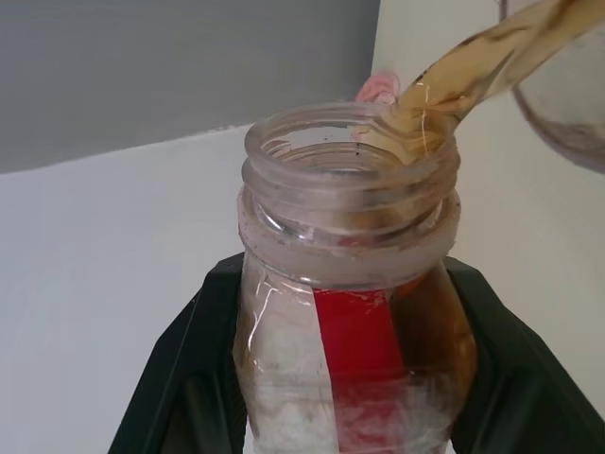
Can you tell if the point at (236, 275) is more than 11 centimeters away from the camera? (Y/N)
N
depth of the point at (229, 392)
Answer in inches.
Depth: 2.5 inches.
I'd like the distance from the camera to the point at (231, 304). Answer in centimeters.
7.1 centimeters from the camera.
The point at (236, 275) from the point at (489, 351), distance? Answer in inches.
Roughly 1.9 inches in a straight line.
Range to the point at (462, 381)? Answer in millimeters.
It's 63 millimeters away.
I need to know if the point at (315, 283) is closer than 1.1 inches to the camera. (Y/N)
N
